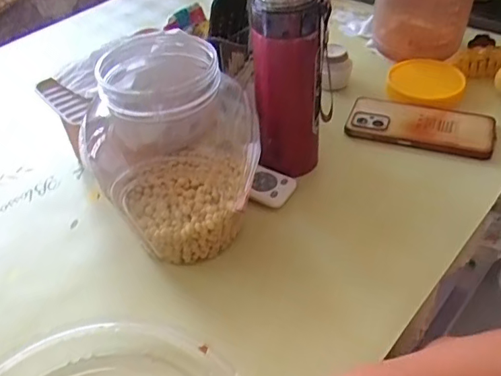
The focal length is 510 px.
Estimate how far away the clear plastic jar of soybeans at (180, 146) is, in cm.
44.4
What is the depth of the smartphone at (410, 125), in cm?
58.8
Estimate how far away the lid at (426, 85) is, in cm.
63.2
